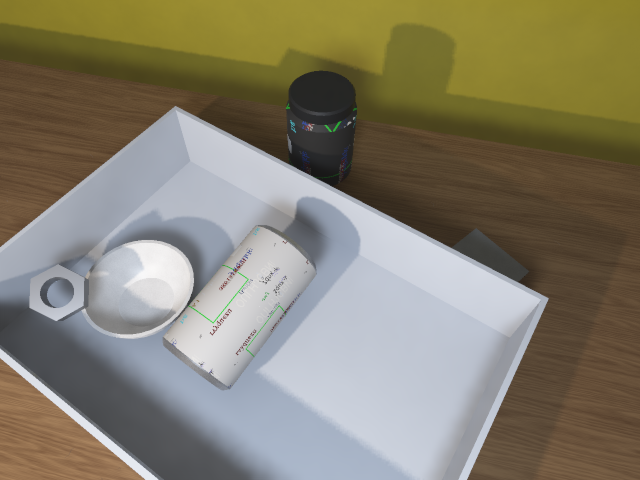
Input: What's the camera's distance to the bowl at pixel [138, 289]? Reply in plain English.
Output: Looking through the camera, the bowl at pixel [138, 289] is about 45.3 cm away.
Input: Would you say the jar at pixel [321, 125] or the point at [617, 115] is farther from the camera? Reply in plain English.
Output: Out of the jar at pixel [321, 125] and the point at [617, 115], the one further from the camera is the point at [617, 115].
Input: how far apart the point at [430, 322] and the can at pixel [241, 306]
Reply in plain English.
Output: The estimated distance from the can at pixel [241, 306] to the point at [430, 322] is 17.5 cm.
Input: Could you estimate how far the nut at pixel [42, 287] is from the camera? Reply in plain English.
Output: The depth of the nut at pixel [42, 287] is 39.0 cm.
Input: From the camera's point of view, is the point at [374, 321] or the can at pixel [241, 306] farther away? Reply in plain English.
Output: Between the can at pixel [241, 306] and the point at [374, 321], the object deeper in the scene is the point at [374, 321].
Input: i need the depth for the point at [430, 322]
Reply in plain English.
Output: The point at [430, 322] is at a depth of 44.4 cm.
